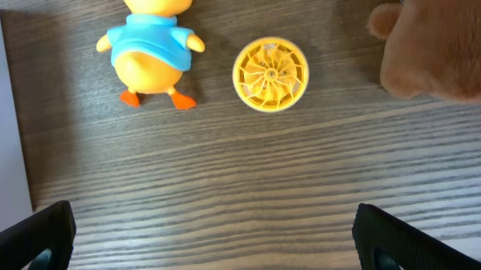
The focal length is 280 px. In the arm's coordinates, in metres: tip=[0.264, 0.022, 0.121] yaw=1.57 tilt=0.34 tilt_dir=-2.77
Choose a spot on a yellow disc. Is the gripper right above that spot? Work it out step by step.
Yellow disc: at (272, 70)
Where the gripper would land: (238, 136)
Error right in the image ≈ 0.024 m
Error up in the image ≈ 0.052 m
Image right, in the arm's axes = (cos(yaw), sin(yaw)) = (cos(1.57), sin(1.57)) = (0.001, 1.000)
Image up, in the arm's axes = (-sin(yaw), cos(yaw)) = (-1.000, 0.001)
Move = error right × image right + error up × image up = 0.024 × (0.001, 1.000) + 0.052 × (-1.000, 0.001) = (-0.052, 0.024) m
Goal = tip + move = (0.264, 0.022) + (-0.052, 0.024) = (0.212, 0.046) m
Length of the move = √((-0.052)² + 0.024²) = 0.057 m
Lined up (within 0.02 m)? 0.057 ≥ 0.02, so no
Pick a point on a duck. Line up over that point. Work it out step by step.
Duck: at (152, 44)
Where the gripper would land: (238, 136)
Error right in the image ≈ -0.054 m
Error up in the image ≈ 0.068 m
Image right, in the arm's axes = (cos(yaw), sin(yaw)) = (cos(1.57), sin(1.57)) = (0.001, 1.000)
Image up, in the arm's axes = (-sin(yaw), cos(yaw)) = (-1.000, 0.001)
Move = error right × image right + error up × image up = -0.054 × (0.001, 1.000) + 0.068 × (-1.000, 0.001) = (-0.068, -0.054) m
Goal = tip + move = (0.264, 0.022) + (-0.068, -0.054) = (0.196, -0.032) m
Length of the move = √((-0.068)² + (-0.054)²) = 0.087 m
Lined up already (within 0.02 m)? 0.087 ≥ 0.02, so no
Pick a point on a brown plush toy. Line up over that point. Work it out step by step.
Brown plush toy: at (438, 29)
Where the gripper would land: (238, 136)
Error right in the image ≈ 0.107 m
Error up in the image ≈ 0.073 m
Image right, in the arm's axes = (cos(yaw), sin(yaw)) = (cos(1.57), sin(1.57)) = (0.001, 1.000)
Image up, in the arm's axes = (-sin(yaw), cos(yaw)) = (-1.000, 0.001)
Move = error right × image right + error up × image up = 0.107 × (0.001, 1.000) + 0.073 × (-1.000, 0.001) = (-0.073, 0.107) m
Goal = tip + move = (0.264, 0.022) + (-0.073, 0.107) = (0.191, 0.129) m
Length of the move = √((-0.073)² + 0.107²) = 0.130 m
Lined up already (within 0.02 m)? 0.130 ≥ 0.02, so no
